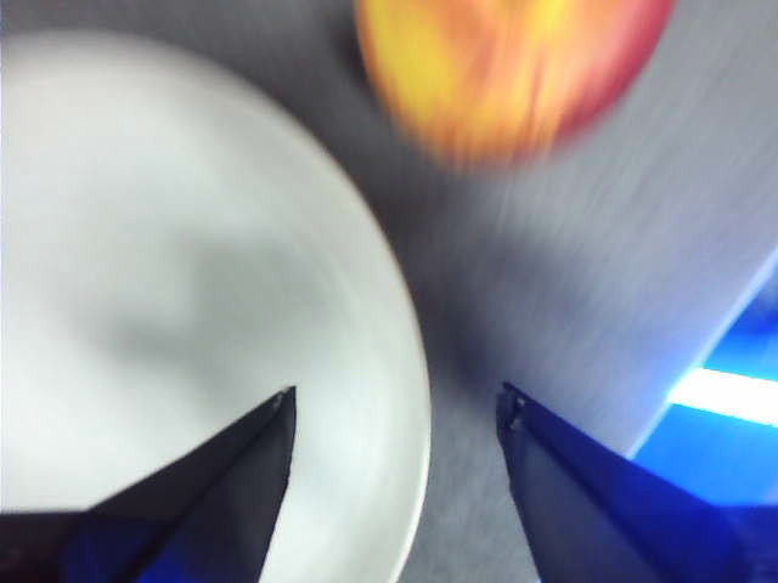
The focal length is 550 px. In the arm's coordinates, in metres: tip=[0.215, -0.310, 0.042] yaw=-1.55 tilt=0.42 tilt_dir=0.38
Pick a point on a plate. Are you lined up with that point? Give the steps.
Plate: at (198, 266)
Where the gripper would land: (413, 387)
Offset right in the image ≈ -0.071 m
Offset up in the image ≈ 0.037 m
Image right, in the arm's axes = (cos(yaw), sin(yaw)) = (cos(-1.55), sin(-1.55)) = (0.021, -1.000)
Image up, in the arm's axes = (-sin(yaw), cos(yaw)) = (1.000, 0.021)
Move = offset right × image right + offset up × image up = -0.071 × (0.021, -1.000) + 0.037 × (1.000, 0.021) = (0.036, 0.072) m
New position = tip + move = (0.215, -0.310) + (0.036, 0.072) = (0.251, -0.238) m
Length of the move = √(0.036² + 0.072²) = 0.080 m
Lined up (within 0.02 m)? 0.080 ≥ 0.02, so no
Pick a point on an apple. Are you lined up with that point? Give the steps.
Apple: at (488, 79)
Where the gripper would land: (413, 387)
Offset right in the image ≈ 0.021 m
Offset up in the image ≈ 0.071 m
Image right, in the arm's axes = (cos(yaw), sin(yaw)) = (cos(-1.55), sin(-1.55)) = (0.021, -1.000)
Image up, in the arm's axes = (-sin(yaw), cos(yaw)) = (1.000, 0.021)
Move = offset right × image right + offset up × image up = 0.021 × (0.021, -1.000) + 0.071 × (1.000, 0.021) = (0.071, -0.020) m
New position = tip + move = (0.215, -0.310) + (0.071, -0.020) = (0.286, -0.330) m
Length of the move = √(0.071² + (-0.020)²) = 0.074 m
Lined up (within 0.02 m)? 0.074 ≥ 0.02, so no
